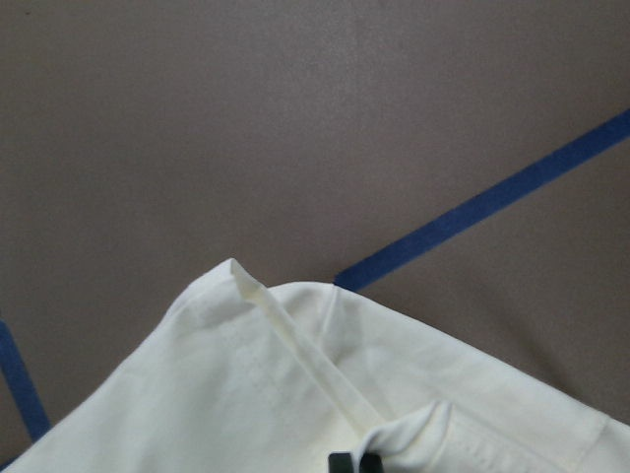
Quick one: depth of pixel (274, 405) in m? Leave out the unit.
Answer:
0.174
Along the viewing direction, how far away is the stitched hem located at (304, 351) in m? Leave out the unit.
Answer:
0.173
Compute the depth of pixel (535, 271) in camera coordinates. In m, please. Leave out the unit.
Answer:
0.180
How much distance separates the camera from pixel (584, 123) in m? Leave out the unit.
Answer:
0.187
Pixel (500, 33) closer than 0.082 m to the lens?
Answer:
No.
